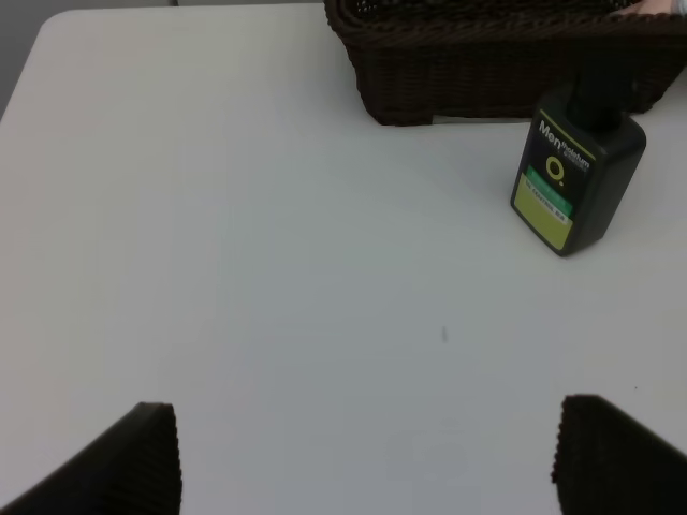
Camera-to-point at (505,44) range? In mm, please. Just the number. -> 448
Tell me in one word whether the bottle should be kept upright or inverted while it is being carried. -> Upright
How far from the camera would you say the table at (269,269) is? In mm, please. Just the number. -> 434
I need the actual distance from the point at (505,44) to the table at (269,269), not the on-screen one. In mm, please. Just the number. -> 222
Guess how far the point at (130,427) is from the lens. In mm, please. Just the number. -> 107
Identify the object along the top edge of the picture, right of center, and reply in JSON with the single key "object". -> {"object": "woven basket"}
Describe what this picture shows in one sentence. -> A white tabletop holds a dark bottle with a green label and a dark woven basket at the far edge, with two black gripper fingers visible at the bottom corners.
